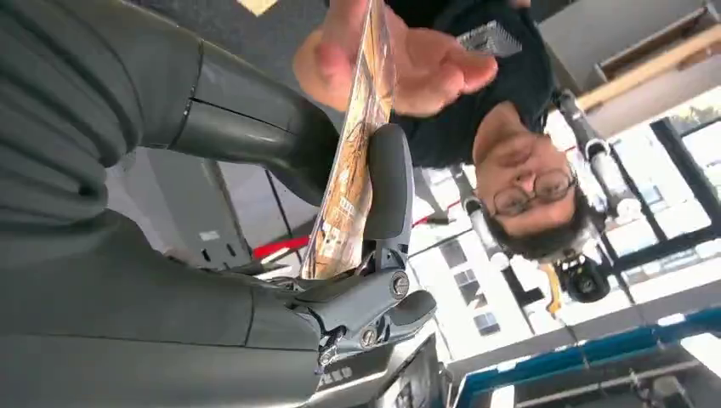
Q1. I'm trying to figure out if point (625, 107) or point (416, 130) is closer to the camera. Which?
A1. point (416, 130)

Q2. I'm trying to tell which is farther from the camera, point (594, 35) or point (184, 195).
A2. point (594, 35)

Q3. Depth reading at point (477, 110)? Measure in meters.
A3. 0.8 m

